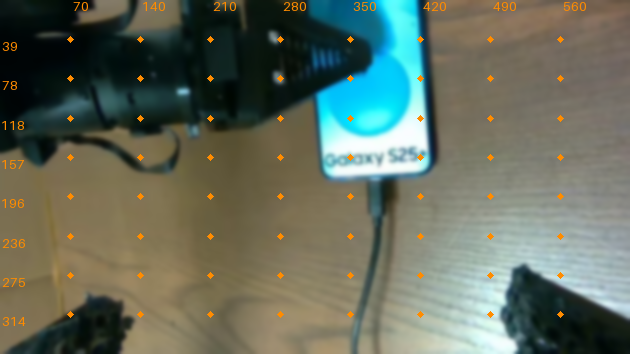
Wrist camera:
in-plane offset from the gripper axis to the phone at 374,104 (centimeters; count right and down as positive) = [5, -1]
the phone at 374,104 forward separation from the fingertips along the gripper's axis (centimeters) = 18
